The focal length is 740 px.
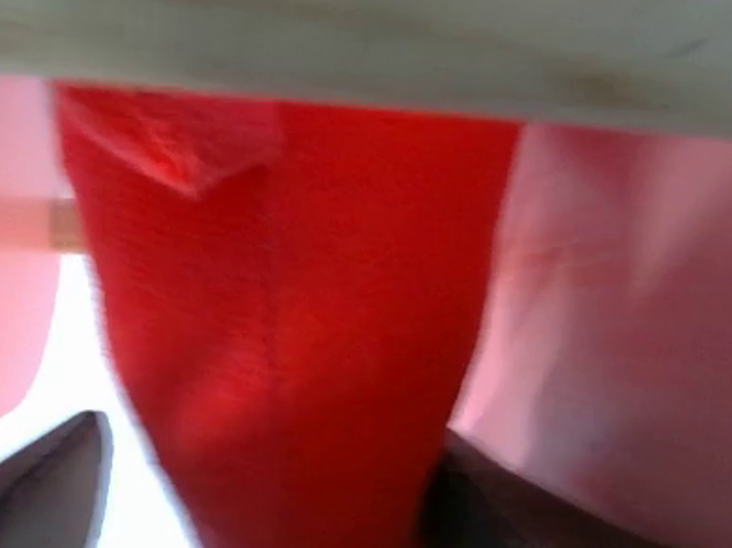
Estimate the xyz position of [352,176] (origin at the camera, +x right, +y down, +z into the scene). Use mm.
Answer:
(-2, -11, 83)

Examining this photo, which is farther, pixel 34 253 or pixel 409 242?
pixel 34 253

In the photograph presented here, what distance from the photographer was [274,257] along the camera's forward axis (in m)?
0.084

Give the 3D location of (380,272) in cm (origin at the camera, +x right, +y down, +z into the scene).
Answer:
(0.2, 0.0, 8.7)

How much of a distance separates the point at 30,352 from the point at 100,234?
31.6 centimetres

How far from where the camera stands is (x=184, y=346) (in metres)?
0.088

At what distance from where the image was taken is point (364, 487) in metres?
0.100

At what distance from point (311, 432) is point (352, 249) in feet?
0.081

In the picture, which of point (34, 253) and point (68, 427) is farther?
point (34, 253)

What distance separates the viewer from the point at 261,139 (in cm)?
8.0

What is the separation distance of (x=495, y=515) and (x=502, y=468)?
0.019 metres

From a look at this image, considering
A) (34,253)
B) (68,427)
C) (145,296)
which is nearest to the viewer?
(145,296)

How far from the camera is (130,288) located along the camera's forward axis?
0.087 m

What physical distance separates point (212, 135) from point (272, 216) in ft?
0.035

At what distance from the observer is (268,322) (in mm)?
86

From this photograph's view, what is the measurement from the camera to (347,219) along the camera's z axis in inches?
3.31

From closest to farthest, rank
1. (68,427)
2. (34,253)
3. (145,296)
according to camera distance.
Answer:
(145,296), (68,427), (34,253)

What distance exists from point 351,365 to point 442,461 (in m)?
0.030

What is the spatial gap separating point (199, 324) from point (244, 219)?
14 millimetres

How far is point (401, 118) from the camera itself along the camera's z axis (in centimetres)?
8.3

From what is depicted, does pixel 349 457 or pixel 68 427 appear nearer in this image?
pixel 349 457

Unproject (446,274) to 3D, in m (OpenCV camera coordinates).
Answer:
(0.009, 0.000, 0.091)

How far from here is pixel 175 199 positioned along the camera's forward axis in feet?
0.268
